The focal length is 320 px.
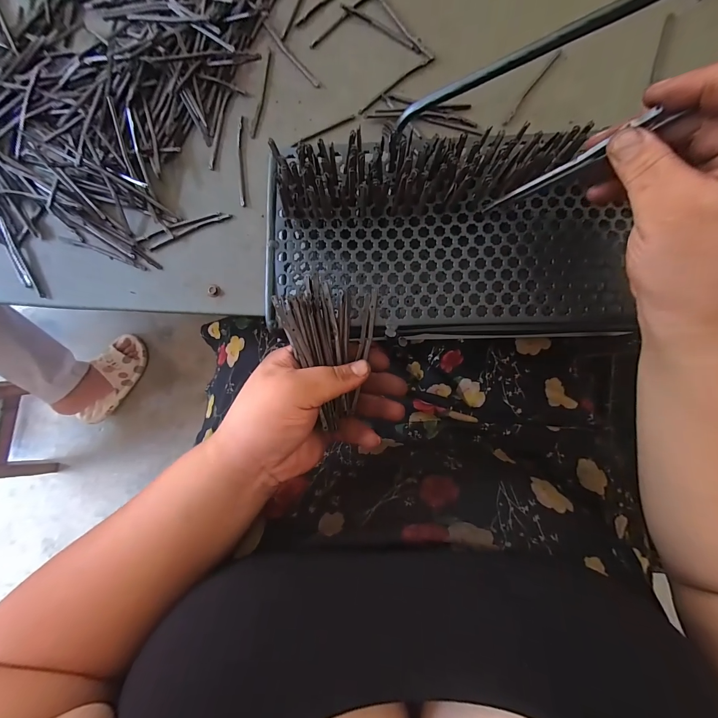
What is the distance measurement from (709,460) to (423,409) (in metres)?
0.203

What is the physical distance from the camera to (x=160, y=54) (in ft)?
1.072

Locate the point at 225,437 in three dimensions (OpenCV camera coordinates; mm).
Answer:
(-88, 52, 211)

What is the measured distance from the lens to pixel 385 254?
244mm

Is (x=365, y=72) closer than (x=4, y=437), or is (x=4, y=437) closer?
(x=365, y=72)

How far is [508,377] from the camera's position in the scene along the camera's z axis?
340 millimetres

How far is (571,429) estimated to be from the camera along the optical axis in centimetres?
32.6

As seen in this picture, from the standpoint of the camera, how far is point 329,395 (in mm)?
217

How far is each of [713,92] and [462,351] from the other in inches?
10.48

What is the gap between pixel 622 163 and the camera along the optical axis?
172 mm

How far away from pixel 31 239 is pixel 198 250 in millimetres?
183

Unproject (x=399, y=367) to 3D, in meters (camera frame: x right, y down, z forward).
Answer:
(0.052, 0.011, 0.414)

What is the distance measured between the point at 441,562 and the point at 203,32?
540mm

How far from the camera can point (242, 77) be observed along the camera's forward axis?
343 mm

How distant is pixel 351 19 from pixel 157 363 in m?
0.839

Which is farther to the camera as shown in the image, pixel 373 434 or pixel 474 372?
pixel 474 372

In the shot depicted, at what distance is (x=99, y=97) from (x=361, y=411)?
41.9 centimetres

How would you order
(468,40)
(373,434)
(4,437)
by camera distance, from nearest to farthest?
(373,434) → (468,40) → (4,437)

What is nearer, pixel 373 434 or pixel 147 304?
pixel 373 434

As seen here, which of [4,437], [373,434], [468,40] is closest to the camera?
[373,434]

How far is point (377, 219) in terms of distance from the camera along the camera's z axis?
0.809ft

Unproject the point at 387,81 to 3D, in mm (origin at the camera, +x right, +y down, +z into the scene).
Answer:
(30, -289, 331)

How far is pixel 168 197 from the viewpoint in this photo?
0.345 metres
